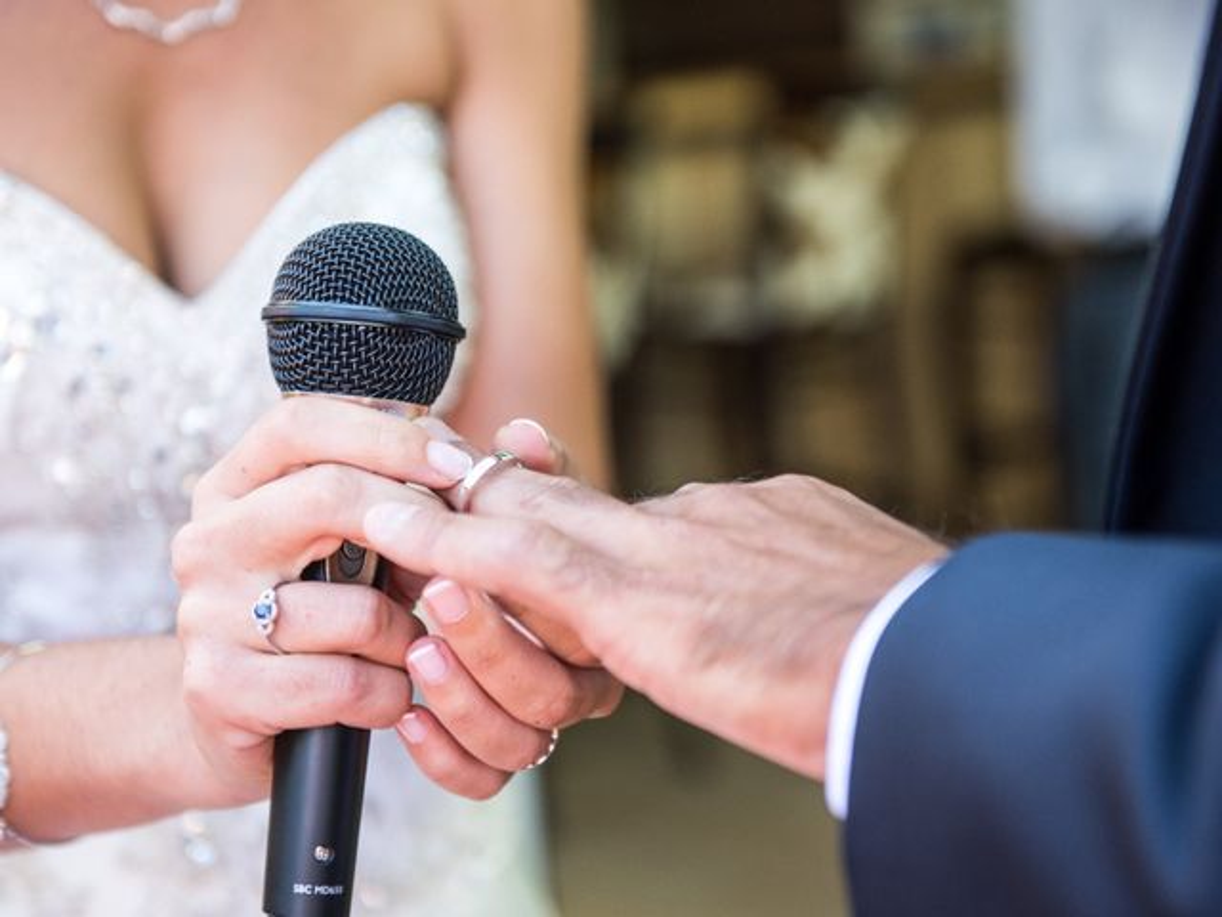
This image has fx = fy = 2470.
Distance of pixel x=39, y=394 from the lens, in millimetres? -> Around 892 mm.
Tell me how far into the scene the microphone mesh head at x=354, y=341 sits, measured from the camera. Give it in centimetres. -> The depth is 66.1 cm.
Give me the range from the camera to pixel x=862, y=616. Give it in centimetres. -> 59.7 cm.
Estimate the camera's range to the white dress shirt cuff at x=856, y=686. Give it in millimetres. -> About 582 mm.
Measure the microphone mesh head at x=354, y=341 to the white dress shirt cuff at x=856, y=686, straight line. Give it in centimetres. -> About 17.2 cm, straight-line.
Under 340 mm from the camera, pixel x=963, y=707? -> no
